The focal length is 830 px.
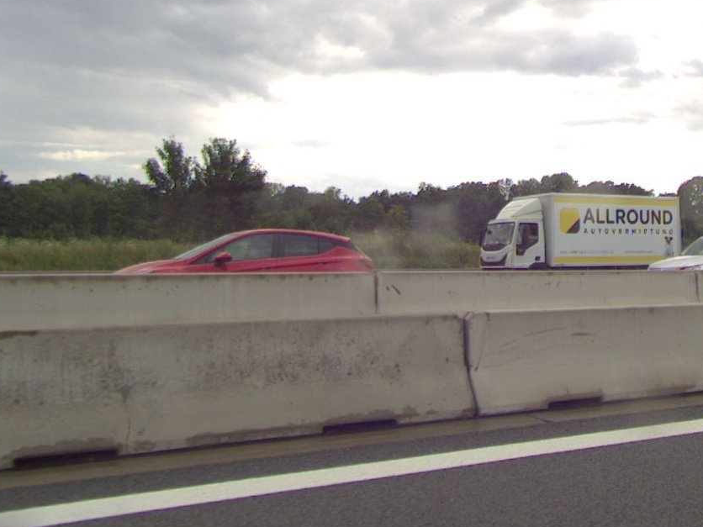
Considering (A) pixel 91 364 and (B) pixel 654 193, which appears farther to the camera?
(B) pixel 654 193

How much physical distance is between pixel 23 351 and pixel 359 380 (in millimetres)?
2305

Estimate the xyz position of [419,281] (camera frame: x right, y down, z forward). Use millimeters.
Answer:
(970, 243, 11659)

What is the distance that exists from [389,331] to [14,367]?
2.62 meters

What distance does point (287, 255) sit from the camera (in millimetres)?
13110

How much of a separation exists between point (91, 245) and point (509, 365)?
111ft

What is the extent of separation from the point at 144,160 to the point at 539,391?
53.9 meters

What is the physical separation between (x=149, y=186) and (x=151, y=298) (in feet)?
163

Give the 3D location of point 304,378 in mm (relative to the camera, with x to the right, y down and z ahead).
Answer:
(-329, 818, 6306)

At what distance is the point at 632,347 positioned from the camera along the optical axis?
24.8 feet

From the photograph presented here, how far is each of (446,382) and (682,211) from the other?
89.4ft

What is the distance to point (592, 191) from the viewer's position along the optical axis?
29.3 m

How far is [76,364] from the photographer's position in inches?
225

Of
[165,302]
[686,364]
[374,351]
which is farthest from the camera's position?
[165,302]

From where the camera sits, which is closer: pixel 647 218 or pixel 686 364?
pixel 686 364

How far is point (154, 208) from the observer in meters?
58.0

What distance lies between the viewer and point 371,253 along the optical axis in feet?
45.0

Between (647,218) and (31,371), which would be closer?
(31,371)

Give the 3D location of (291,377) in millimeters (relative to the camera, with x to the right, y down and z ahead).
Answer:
(-426, 808, 6269)

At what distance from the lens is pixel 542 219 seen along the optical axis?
29350 mm

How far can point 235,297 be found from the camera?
10.6m

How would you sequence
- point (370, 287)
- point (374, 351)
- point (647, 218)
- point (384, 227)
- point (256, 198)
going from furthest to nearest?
point (256, 198)
point (384, 227)
point (647, 218)
point (370, 287)
point (374, 351)

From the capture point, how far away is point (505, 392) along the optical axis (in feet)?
22.5
